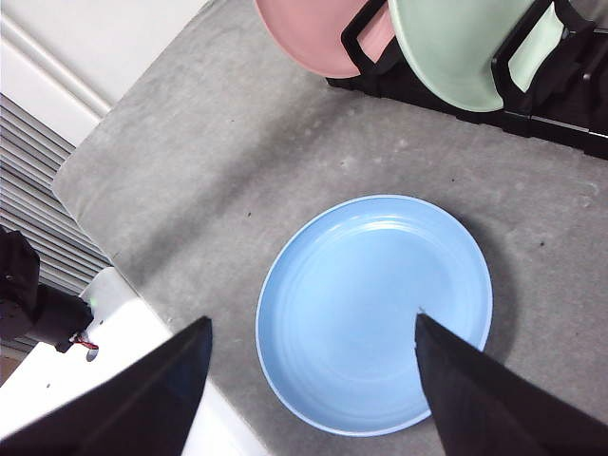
| the rack @ (562, 109) offset above or below gripper aim (wrist camera) | Up 3 centimeters. |
| the blue plate @ (378, 260) distance (gripper tips) | 26 centimeters. |
| fingertips to the rack @ (562, 109) along approach axis | 26 centimeters. |
| the rack @ (562, 109) lateral side | Right. |
